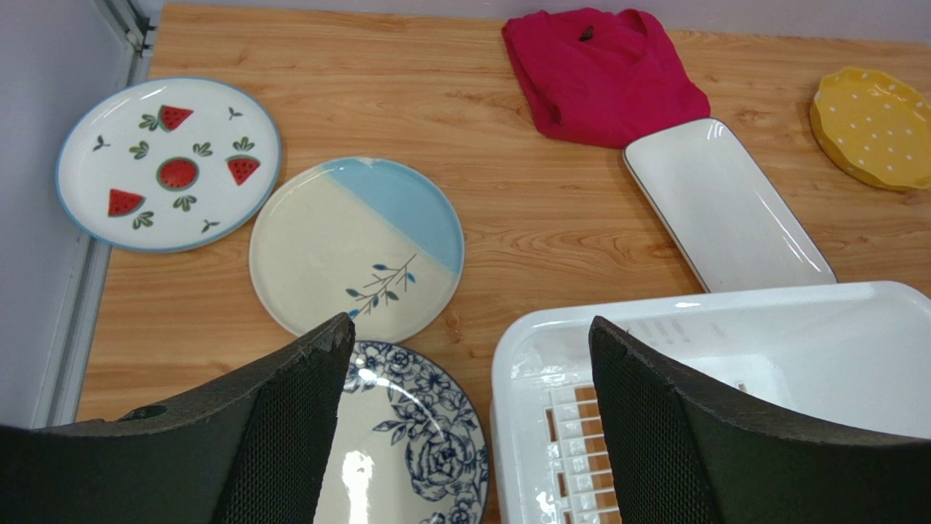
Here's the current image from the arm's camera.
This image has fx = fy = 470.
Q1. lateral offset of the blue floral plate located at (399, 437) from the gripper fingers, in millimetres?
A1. From here, 63 millimeters left.

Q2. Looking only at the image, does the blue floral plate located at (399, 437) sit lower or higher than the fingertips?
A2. The blue floral plate located at (399, 437) is lower in the image.

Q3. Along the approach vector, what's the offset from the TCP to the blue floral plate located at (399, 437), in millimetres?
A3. Looks like 67 millimeters.

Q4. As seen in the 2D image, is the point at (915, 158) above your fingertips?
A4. Yes.

